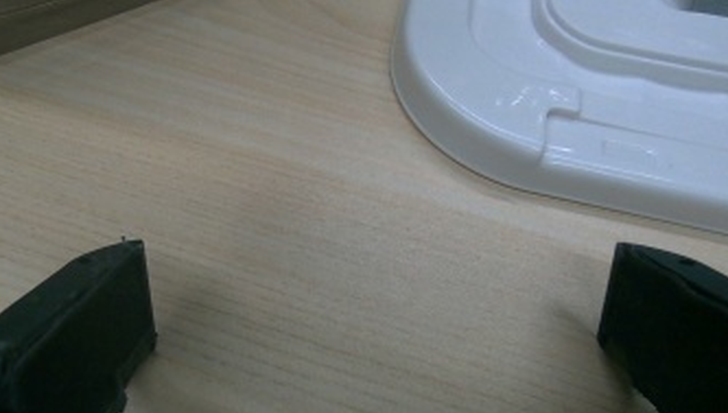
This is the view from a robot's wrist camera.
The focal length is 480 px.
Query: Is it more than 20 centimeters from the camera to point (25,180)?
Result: no
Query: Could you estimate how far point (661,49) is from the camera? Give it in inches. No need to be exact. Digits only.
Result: 5
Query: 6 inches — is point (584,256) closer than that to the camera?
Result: yes
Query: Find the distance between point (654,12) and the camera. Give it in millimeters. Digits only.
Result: 133
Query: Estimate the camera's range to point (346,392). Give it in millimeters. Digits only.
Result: 90
